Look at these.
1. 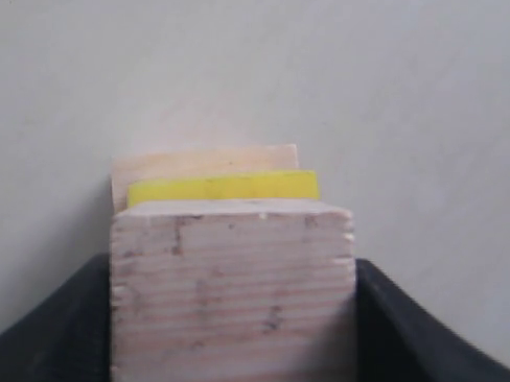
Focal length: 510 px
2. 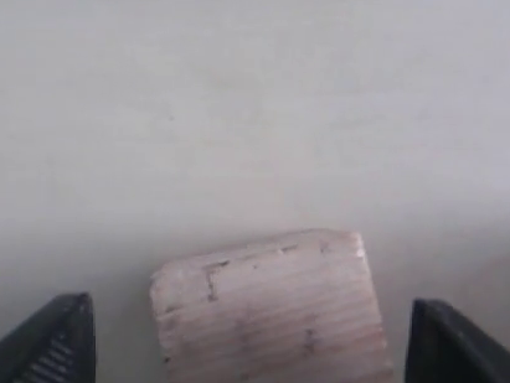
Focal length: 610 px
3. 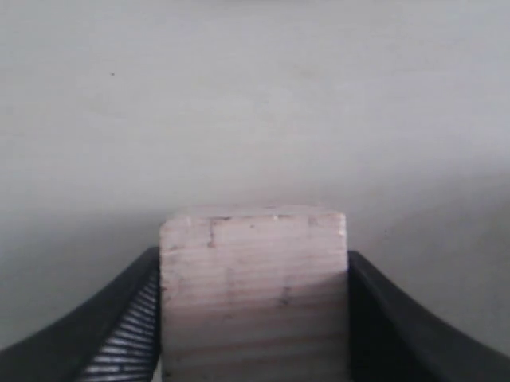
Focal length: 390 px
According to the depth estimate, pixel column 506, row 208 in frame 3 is 16.3 cm from the camera.
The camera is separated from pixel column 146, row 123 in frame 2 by 18.7 cm.
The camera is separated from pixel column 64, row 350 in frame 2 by 10.1 cm.
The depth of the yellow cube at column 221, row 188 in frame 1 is 16.3 cm.
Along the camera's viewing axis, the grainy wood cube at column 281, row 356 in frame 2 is 13.8 cm out.
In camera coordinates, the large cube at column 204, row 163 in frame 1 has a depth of 21.3 cm.
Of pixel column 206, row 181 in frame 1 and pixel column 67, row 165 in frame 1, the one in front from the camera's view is pixel column 206, row 181 in frame 1.
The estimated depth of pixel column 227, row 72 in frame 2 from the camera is 18.9 cm.
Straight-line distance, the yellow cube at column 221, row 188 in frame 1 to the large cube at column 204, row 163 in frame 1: 5.2 cm.
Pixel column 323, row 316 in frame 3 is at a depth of 9.9 cm.
